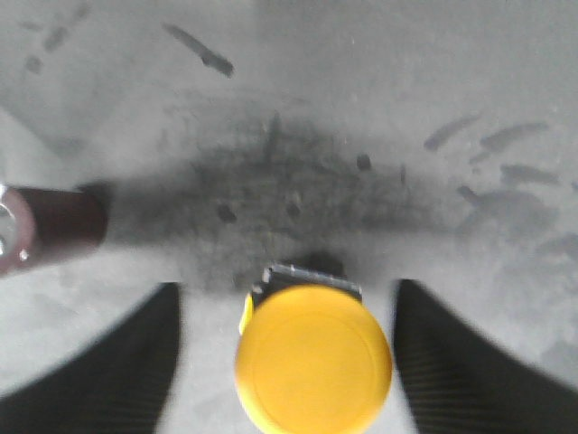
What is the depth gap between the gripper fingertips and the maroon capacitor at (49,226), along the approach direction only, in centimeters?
approximately 3.0 centimeters
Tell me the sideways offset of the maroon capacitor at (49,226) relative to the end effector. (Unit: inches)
3.0 inches left
